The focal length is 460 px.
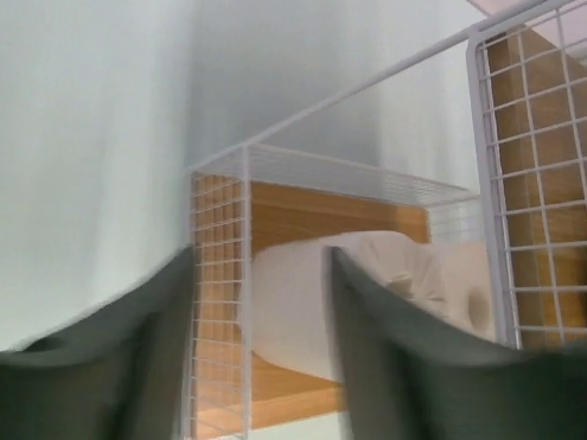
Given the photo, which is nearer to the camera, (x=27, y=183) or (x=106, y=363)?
(x=106, y=363)

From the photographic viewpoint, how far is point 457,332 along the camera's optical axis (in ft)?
0.271

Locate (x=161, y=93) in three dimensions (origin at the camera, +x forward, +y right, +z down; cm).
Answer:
(34.6, -10.1, -9.8)

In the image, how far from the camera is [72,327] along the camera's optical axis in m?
0.081

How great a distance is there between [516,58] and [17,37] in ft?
0.952

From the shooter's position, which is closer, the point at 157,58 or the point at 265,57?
the point at 157,58

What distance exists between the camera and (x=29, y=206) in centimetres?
27.6

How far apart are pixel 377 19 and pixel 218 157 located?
29.9cm

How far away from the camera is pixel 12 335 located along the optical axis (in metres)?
0.263

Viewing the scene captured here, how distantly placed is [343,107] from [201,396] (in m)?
0.309

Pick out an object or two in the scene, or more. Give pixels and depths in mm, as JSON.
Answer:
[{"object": "bottom tier", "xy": [293, 216], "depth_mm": 405}, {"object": "white-wrapped roll", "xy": [298, 301], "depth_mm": 317}]

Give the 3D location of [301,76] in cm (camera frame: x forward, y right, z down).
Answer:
(44.7, 0.8, -14.0)

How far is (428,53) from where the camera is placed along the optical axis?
0.196 meters

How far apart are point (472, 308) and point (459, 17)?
0.481 metres

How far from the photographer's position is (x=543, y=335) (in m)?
0.159

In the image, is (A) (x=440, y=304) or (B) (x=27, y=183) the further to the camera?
(A) (x=440, y=304)

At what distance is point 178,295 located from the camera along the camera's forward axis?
4.17 inches

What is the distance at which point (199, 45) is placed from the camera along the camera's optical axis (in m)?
0.374
